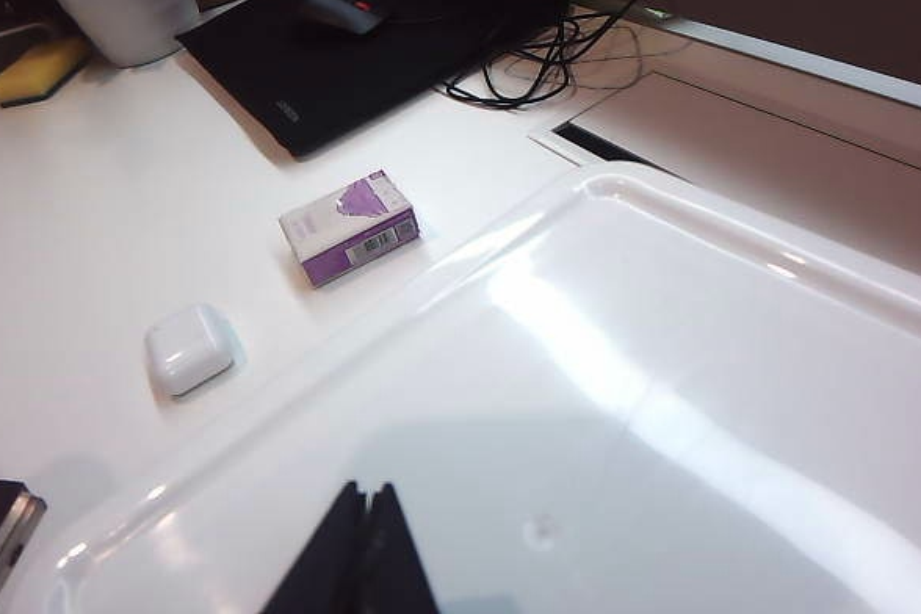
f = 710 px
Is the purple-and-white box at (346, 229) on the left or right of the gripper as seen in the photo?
left
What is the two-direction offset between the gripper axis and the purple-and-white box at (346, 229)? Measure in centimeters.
5.2 left / 13.7 down
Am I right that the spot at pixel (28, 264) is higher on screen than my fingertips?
yes
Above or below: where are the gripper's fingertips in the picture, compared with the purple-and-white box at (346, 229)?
below
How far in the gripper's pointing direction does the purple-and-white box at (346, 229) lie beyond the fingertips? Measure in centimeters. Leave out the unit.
30.1
